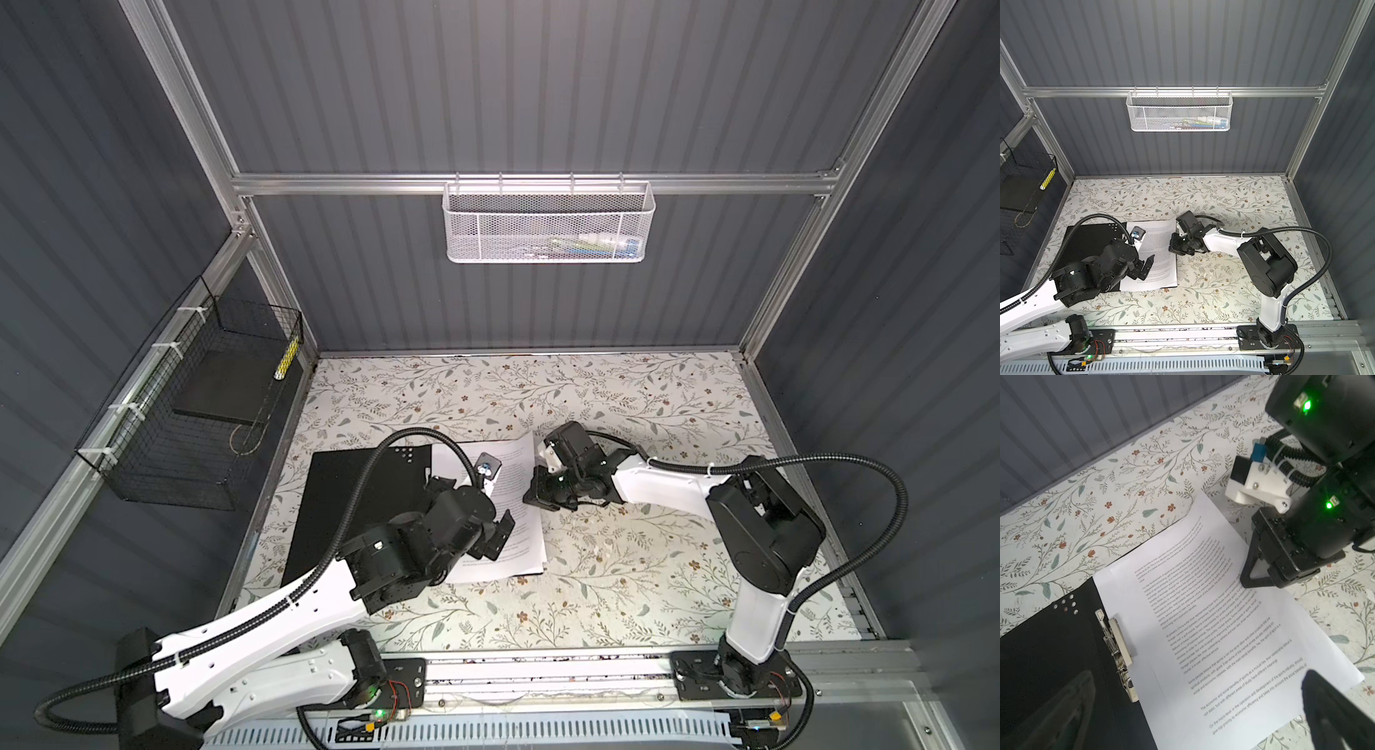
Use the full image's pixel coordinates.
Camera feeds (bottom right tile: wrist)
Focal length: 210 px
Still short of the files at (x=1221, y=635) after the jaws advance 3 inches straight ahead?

yes

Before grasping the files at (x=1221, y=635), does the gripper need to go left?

no

